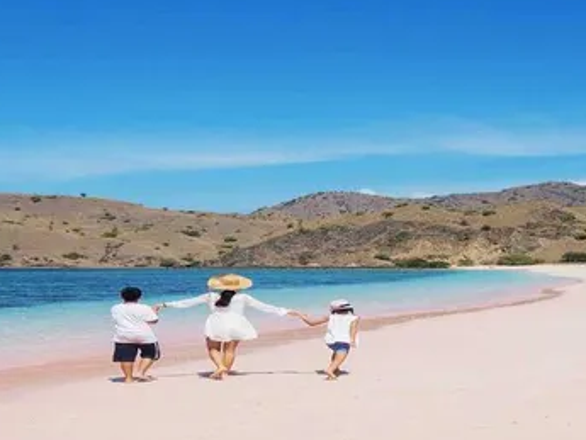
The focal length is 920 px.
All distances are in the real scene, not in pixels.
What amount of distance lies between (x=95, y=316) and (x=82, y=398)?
16743 millimetres

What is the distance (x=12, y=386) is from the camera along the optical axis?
12.3 m

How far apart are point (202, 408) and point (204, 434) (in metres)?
1.59

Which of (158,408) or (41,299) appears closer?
(158,408)

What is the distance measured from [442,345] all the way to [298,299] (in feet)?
64.9

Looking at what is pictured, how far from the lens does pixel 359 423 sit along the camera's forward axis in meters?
8.86

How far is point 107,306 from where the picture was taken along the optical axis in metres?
33.0

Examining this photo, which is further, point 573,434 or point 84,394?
point 84,394

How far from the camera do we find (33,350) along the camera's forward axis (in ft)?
57.8

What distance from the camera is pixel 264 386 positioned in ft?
38.9

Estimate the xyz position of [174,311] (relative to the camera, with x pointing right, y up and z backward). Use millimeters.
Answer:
(-3984, -3073, -30430)

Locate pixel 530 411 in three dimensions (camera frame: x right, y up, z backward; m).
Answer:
(2.35, -1.90, -9.18)

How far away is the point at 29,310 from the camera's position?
30.7 meters

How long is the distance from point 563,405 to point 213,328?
216 inches

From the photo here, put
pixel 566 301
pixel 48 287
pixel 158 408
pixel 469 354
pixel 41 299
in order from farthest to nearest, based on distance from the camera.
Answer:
pixel 48 287 → pixel 41 299 → pixel 566 301 → pixel 469 354 → pixel 158 408

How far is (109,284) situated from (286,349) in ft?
127

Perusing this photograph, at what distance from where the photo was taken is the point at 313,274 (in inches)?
3040

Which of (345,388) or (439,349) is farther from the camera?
(439,349)

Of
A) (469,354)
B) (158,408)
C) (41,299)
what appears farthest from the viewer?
(41,299)

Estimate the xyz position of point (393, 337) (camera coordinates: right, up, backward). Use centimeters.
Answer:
(203, -239, -1878)

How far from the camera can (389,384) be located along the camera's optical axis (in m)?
11.7

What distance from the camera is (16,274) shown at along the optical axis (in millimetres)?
75107

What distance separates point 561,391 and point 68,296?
3220cm
